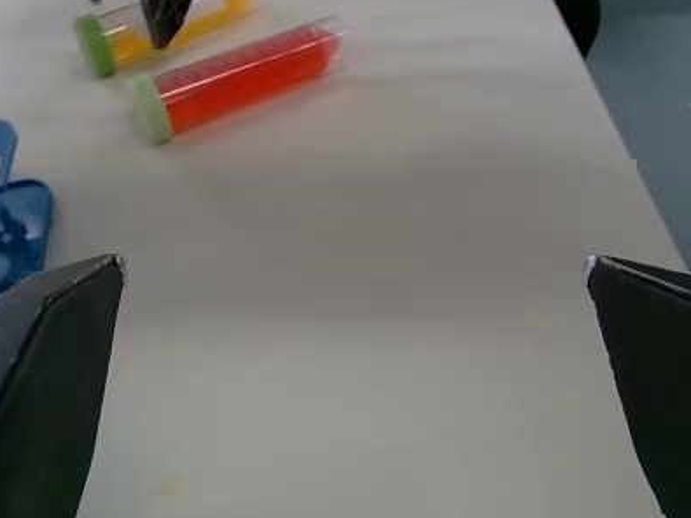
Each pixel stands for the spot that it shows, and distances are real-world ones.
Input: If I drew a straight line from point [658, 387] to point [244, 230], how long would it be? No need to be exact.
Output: approx. 23cm
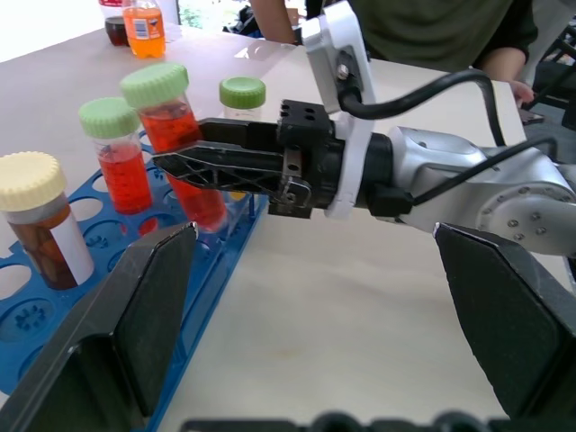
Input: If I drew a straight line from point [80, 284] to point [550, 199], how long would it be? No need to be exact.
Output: approx. 27cm
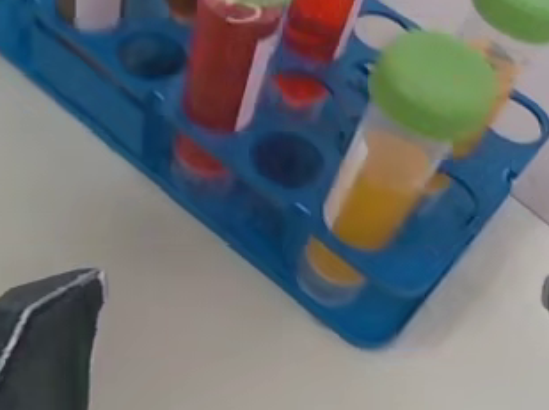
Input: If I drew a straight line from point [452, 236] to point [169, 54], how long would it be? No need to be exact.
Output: approx. 13cm
